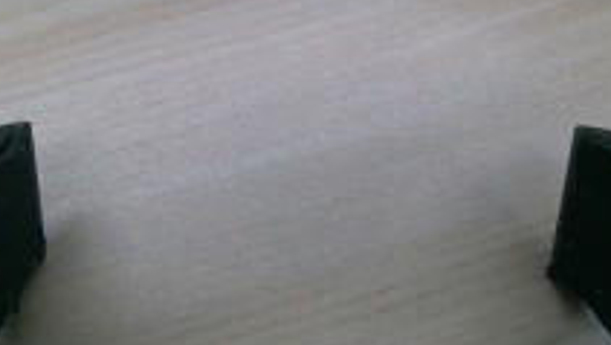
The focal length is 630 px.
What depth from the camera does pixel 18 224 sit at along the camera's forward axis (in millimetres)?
80

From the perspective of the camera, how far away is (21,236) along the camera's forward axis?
0.082 m

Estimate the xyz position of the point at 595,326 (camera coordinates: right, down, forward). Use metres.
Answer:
(0.045, 0.024, 0.104)

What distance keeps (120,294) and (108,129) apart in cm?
3.0

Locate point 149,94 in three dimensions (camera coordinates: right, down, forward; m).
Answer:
(-0.029, -0.014, 0.113)

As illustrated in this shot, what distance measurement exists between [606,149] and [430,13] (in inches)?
2.20

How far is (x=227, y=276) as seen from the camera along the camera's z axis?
0.333 feet

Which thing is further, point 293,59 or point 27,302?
point 293,59

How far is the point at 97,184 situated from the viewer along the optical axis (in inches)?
4.16

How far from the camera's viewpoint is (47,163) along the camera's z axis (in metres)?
0.106

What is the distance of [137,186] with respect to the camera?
10.6 centimetres

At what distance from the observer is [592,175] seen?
0.082m

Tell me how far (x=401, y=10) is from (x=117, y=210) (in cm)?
6.7

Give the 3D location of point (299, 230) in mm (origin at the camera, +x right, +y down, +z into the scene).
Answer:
(-1, 9, 106)

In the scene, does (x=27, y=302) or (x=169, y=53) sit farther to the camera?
(x=169, y=53)

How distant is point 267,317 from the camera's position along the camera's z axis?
10.0 centimetres

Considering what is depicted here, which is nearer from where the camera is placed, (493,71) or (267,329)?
(267,329)

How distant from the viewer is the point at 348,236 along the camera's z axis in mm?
106

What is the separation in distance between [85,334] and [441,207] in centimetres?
6.1
